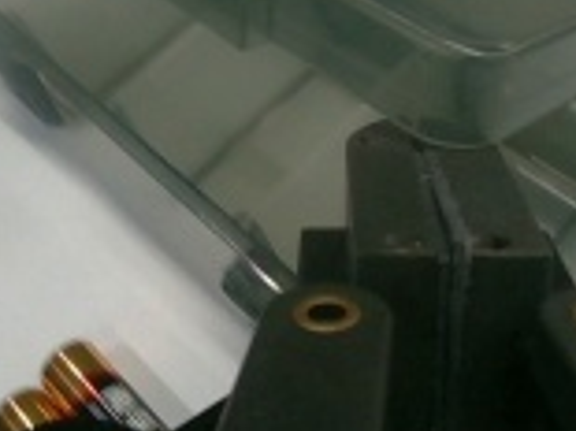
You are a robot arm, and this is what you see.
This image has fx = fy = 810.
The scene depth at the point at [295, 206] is 0.207 m.
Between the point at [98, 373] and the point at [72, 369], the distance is 0.006 m.
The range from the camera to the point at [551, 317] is 0.071 m.
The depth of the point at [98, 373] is 0.189 m.
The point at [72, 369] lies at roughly 0.189 m from the camera.
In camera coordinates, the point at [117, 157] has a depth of 0.233 m.
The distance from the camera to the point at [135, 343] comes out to 0.203 m.
